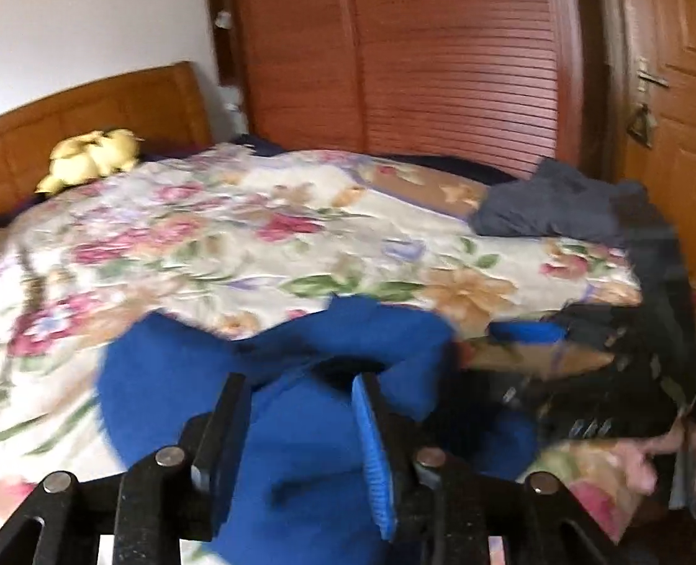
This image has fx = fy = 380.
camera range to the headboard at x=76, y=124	131.0 cm
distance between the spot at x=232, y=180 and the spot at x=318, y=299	76.6 cm
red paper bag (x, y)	red paper bag not visible
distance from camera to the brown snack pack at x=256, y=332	not found
